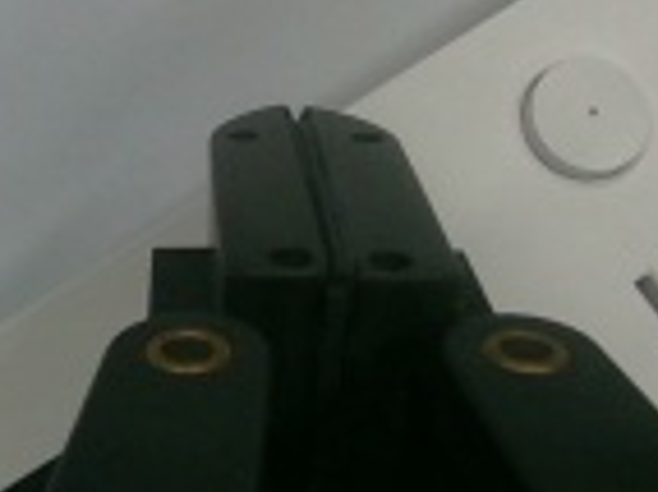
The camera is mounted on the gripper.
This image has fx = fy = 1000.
Measured from the camera, the point at (370, 39) is 154 millimetres away.
The distance from the camera to the point at (480, 379) is 75 millimetres.
For the point at (89, 204) versus the point at (467, 425), closer to the camera is the point at (467, 425).
